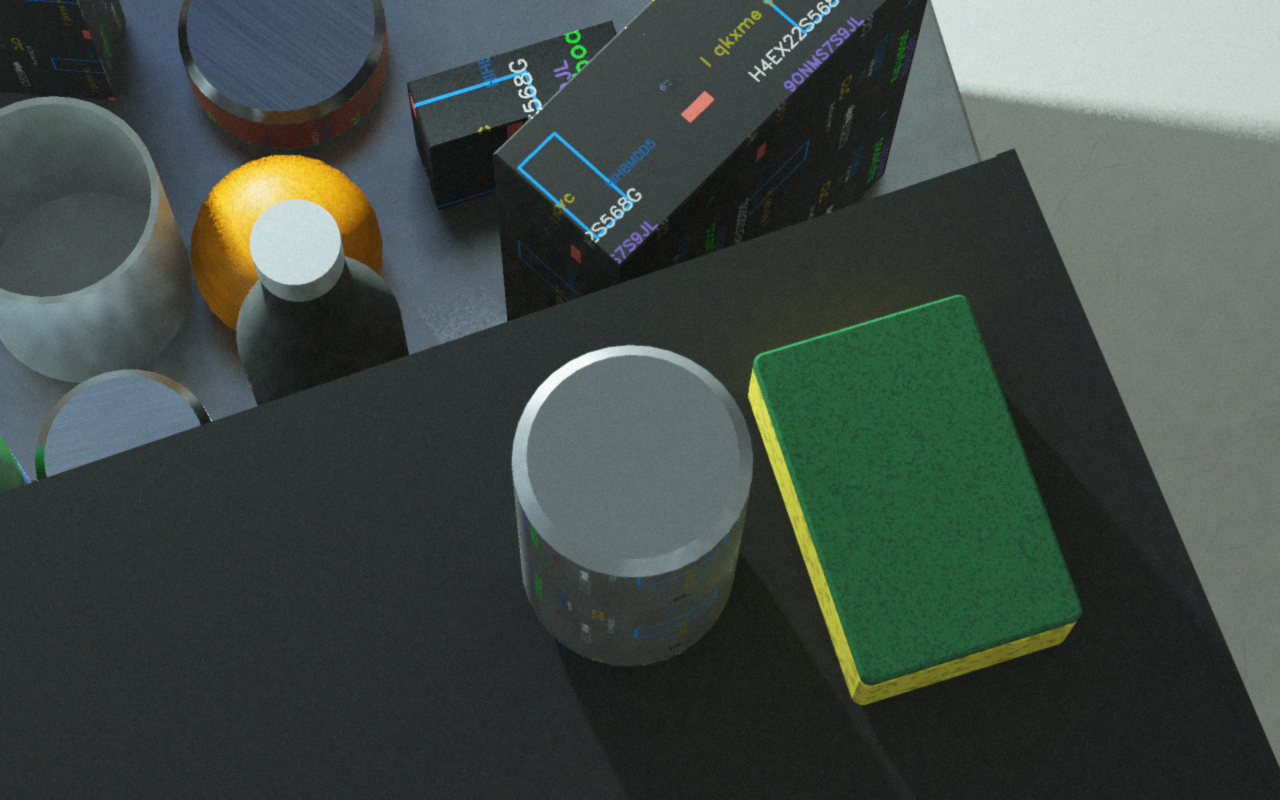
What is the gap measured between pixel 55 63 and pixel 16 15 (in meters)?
0.046

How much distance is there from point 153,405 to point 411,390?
6.86 inches

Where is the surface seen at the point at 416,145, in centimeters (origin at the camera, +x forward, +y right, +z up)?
(125.2, -9.3, 10.6)

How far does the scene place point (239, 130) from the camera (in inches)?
48.85

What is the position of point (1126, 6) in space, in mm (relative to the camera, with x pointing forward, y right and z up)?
(2185, 352, 285)

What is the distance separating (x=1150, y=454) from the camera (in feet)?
6.840

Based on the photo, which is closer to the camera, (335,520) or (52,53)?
(335,520)

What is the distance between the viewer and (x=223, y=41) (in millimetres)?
1231

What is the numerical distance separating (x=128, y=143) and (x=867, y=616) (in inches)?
16.09

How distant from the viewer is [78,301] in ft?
3.719

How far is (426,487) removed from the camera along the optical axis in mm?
945

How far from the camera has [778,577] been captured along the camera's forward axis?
0.938m

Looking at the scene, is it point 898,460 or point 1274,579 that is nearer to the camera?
point 898,460

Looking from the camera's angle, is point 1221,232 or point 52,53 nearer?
point 52,53

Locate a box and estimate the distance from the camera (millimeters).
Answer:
(699,138), 1029 millimeters

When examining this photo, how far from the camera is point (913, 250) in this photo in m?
0.970

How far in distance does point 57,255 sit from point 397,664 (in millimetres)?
376

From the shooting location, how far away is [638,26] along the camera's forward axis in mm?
1041
